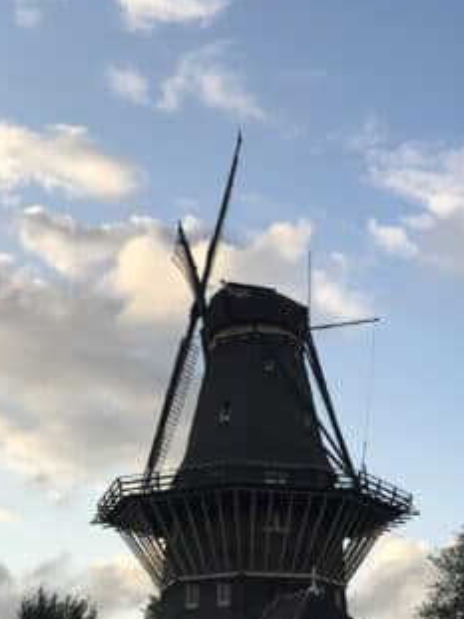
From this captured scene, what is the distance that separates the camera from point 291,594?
56.4 m

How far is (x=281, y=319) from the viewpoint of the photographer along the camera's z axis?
67.1m

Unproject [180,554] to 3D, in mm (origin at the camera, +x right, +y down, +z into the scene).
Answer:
(-2432, 11843, 61452)

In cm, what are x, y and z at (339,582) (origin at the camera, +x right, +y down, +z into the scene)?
(534, 1340, 6189)

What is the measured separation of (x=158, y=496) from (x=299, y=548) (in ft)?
23.6

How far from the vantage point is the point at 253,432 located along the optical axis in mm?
62896

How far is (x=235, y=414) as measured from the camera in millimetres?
63774

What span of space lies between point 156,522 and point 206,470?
435 cm

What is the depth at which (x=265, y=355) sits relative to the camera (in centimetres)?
6609

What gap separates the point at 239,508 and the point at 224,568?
117 inches

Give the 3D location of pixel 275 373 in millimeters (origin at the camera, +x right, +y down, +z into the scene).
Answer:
(2347, 3383, 65688)

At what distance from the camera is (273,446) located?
62976mm

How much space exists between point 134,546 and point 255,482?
10.00 metres

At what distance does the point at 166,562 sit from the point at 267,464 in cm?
759

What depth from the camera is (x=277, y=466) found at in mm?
59558

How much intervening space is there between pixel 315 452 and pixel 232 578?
26.3ft

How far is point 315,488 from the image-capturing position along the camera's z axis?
59.1 m

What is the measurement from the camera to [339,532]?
61.2 meters
